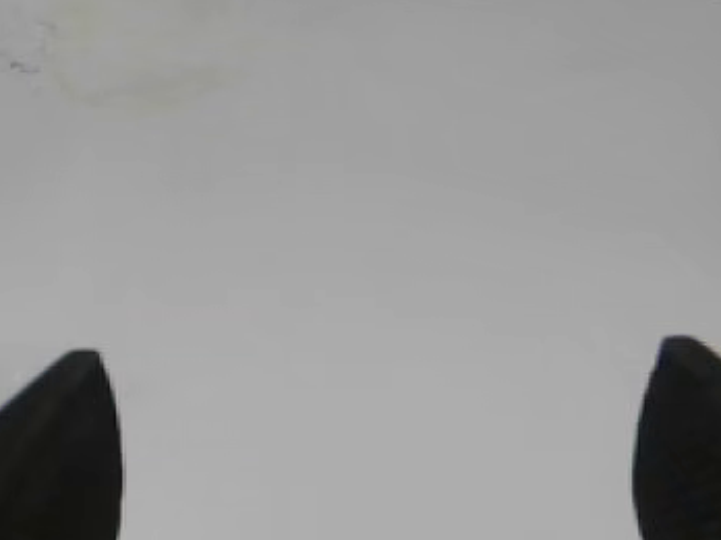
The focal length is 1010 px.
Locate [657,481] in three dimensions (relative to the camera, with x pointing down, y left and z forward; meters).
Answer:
(0.024, -0.033, 0.115)

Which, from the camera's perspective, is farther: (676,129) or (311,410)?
(676,129)

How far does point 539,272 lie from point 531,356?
0.121 ft

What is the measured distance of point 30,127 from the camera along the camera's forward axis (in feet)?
1.35

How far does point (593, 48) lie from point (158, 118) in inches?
7.58

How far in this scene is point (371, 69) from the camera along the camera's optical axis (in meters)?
0.43

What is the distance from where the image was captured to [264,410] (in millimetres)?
342

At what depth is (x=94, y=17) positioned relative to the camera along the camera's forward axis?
449mm

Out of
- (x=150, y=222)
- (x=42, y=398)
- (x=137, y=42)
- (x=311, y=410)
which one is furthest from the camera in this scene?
(x=137, y=42)

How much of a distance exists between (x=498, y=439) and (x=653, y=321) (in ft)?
0.25

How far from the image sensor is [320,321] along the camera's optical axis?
362 mm

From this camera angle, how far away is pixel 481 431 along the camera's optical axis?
34.0cm

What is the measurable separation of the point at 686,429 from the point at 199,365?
0.26 m

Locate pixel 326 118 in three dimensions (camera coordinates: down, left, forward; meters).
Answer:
(-0.063, 0.014, 0.418)

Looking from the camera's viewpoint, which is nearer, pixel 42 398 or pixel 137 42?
pixel 42 398

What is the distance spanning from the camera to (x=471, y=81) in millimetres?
433

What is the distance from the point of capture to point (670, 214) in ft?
1.29

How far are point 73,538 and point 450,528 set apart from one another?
22.8cm

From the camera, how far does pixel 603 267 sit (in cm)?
37.9

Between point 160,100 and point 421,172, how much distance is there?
11.3 cm

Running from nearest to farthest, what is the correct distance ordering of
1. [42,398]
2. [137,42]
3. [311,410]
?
[42,398] → [311,410] → [137,42]

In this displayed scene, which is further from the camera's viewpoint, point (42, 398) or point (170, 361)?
point (170, 361)

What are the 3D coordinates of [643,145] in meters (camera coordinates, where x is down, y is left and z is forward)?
(-0.051, -0.117, 0.414)
